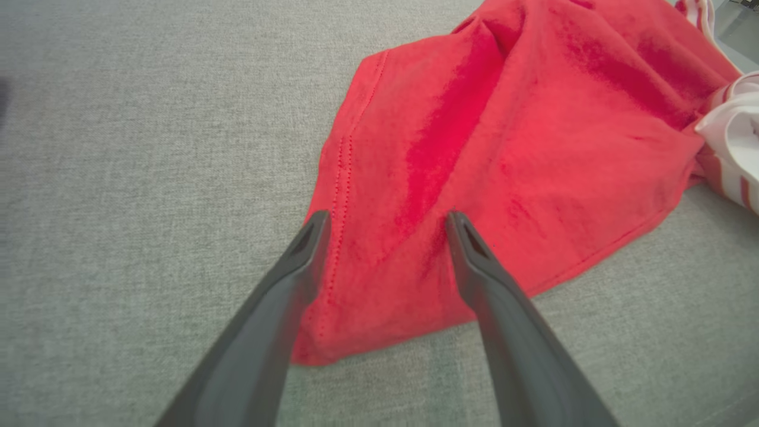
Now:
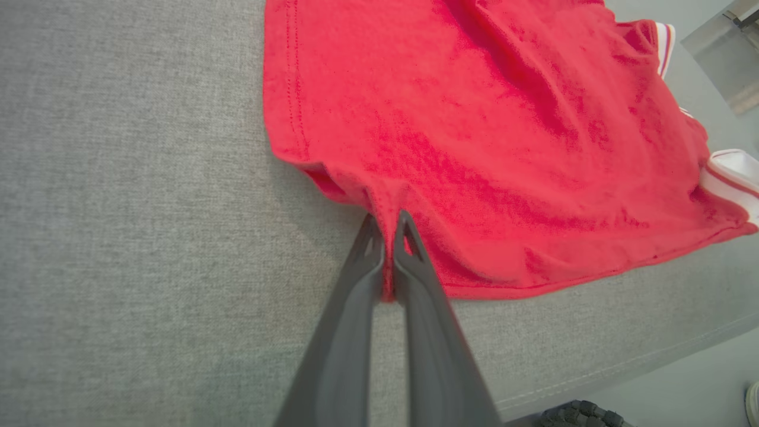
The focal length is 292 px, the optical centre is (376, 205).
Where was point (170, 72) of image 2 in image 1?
[231, 140]
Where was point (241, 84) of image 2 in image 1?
[296, 141]
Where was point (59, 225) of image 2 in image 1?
[137, 302]
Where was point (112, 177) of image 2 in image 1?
[186, 246]
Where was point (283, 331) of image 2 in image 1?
[378, 394]
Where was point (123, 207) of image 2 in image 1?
[199, 275]
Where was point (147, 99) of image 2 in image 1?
[214, 168]
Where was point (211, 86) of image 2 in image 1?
[270, 147]
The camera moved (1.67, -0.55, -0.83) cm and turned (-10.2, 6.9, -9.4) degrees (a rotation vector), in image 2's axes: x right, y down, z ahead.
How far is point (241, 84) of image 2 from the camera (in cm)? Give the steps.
Match in image 1: (296, 141)
Lens distortion: small
Without the rotation = (296, 141) rotated by (10.2, -6.9, 9.4) degrees = (268, 63)
Disparity in x = 268 - 241 = 27 px
Pixels from centre = 268 - 376 = -108 px
Depth = (focal length · move right - pixels from centre · move ahead) / disparity = (292 · 1.67 - (-108) · (-0.83)) / 27 = (487.64 - 89.64) / 27 = 398 / 27 = 14.7 cm
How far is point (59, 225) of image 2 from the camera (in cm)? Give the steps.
Match in image 1: (137, 302)
Lens distortion: too large to triangulate
Depth ≈ 10.2 cm
